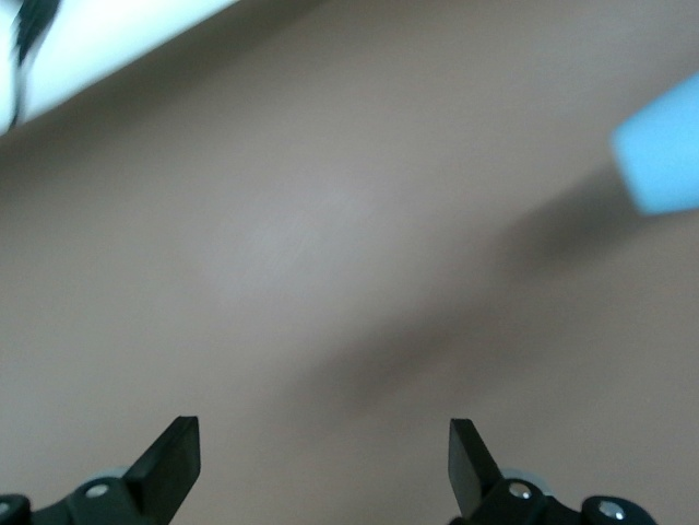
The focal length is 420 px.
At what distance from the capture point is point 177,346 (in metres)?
0.459

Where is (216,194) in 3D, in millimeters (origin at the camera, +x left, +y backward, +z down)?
(147, -457, -79)

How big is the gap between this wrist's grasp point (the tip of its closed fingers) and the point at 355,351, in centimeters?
30.0

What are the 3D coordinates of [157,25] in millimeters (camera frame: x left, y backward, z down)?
(213, -458, -263)

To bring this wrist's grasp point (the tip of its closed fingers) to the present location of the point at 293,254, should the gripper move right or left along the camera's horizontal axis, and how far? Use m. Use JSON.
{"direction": "left", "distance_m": 0.054}

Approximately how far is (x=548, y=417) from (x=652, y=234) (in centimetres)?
23.3

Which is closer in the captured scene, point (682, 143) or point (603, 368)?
point (682, 143)

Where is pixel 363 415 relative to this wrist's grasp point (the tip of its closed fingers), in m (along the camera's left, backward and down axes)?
(-0.021, -0.299, 0.100)

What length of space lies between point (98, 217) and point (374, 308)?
1.032 feet

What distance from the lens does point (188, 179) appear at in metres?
0.457

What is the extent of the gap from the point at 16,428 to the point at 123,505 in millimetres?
490

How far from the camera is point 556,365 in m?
0.467

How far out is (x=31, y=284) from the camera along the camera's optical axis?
0.455 metres

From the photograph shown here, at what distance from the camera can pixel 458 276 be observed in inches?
18.25

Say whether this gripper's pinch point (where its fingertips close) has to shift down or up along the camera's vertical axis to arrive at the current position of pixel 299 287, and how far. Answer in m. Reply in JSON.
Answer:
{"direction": "up", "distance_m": 0.041}

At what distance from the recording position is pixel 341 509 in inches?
18.29

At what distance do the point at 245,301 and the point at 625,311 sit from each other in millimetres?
420

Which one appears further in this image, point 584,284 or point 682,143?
point 584,284

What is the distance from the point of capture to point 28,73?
0.452 m

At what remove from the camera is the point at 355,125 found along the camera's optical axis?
45.9 centimetres

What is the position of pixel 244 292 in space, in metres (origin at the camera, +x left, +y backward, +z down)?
(0.118, -0.460, 0.028)

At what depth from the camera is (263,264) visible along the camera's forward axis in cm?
46.0

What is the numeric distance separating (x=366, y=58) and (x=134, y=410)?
1.507ft

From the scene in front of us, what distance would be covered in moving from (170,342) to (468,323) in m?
0.325
